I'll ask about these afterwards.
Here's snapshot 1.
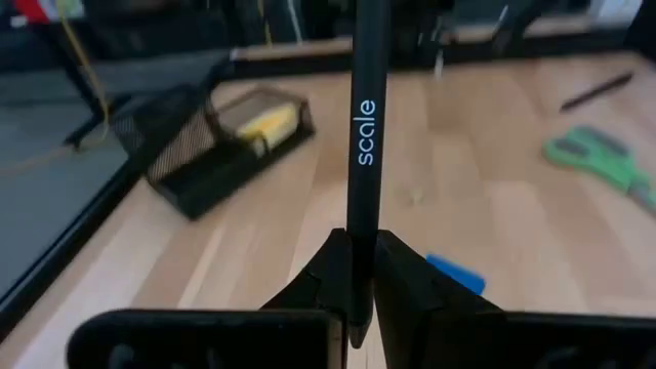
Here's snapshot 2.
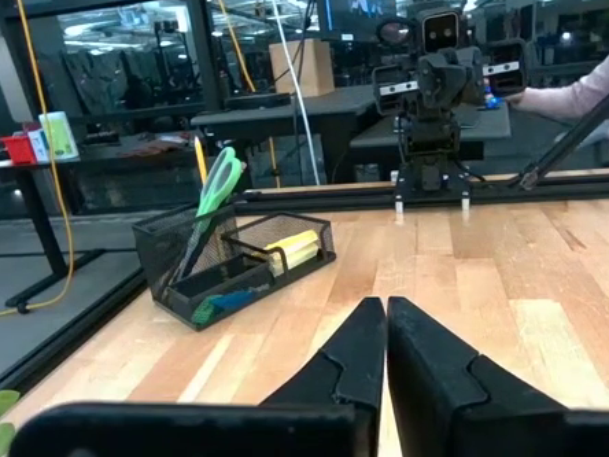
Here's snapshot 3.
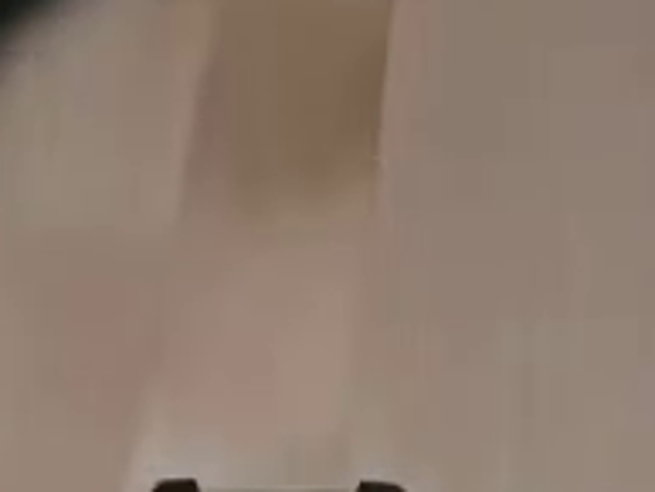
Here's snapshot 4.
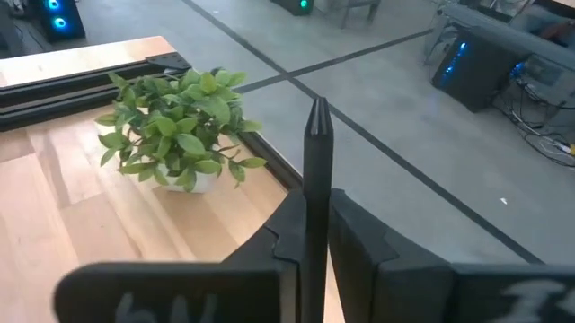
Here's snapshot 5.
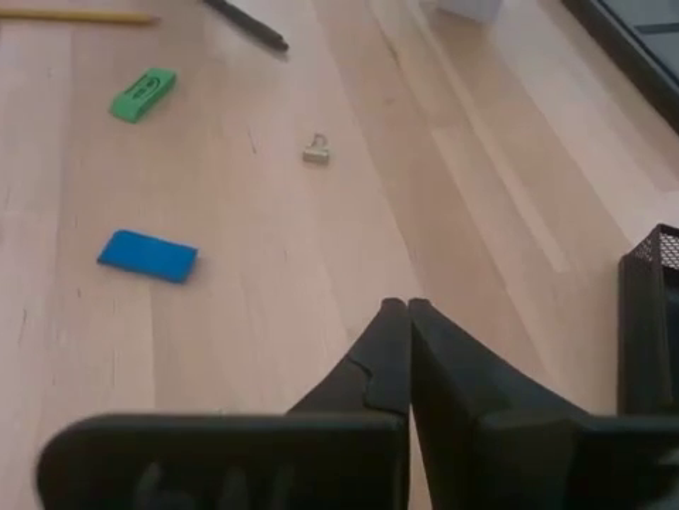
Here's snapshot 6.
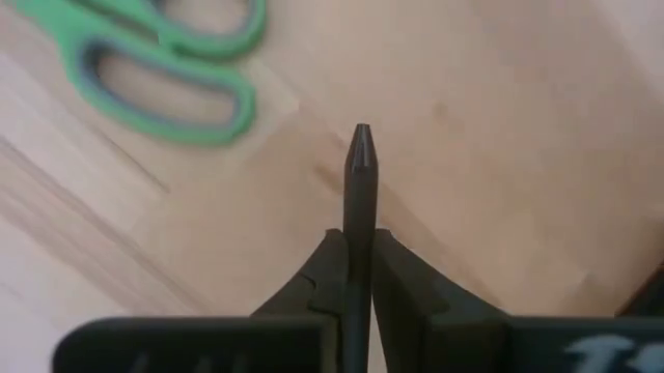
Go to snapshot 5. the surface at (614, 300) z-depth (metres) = 0.254
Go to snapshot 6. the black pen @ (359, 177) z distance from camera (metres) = 0.090
